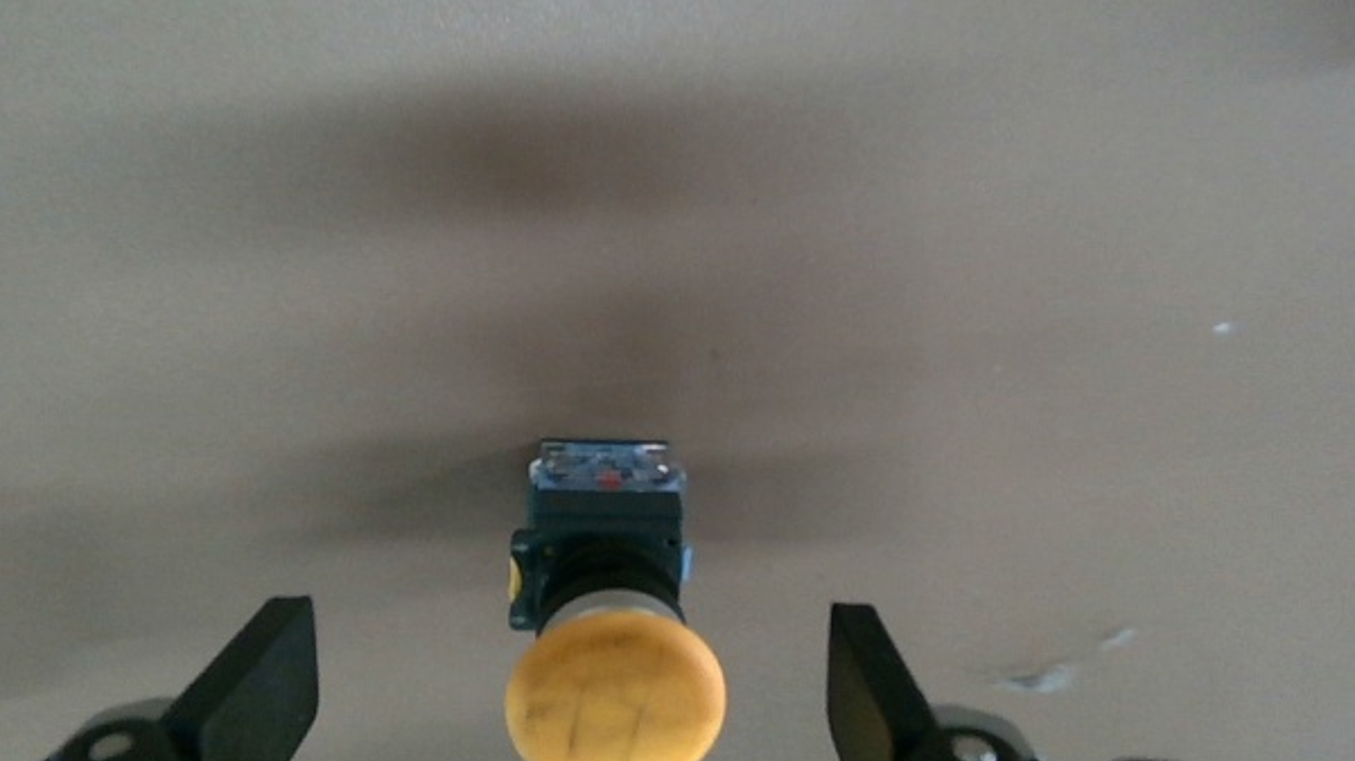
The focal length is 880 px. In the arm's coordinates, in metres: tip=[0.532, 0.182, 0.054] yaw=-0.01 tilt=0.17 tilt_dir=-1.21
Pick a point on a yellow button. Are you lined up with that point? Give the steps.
Yellow button: pixel (619, 694)
Where the gripper would land: (580, 626)
Gap right in the image ≈ 0.006 m
Gap up in the image ≈ -0.003 m
Image right, in the arm's axes = (cos(yaw), sin(yaw)) = (cos(-0.01), sin(-0.01)) = (1.000, -0.010)
Image up, in the arm's axes = (-sin(yaw), cos(yaw)) = (0.010, 1.000)
Move = gap right * image right + gap up * image up = 0.006 * (1.000, -0.010) + (-0.003) * (0.010, 1.000) = (0.006, -0.003) m
New position = tip + move = (0.532, 0.182) + (0.006, -0.003) = (0.538, 0.179) m
Length of the move = sqrt(0.006^2 + (-0.003)^2) = 0.007 m
Lined up (within 0.02 m)? 0.007 < 0.02, so yes
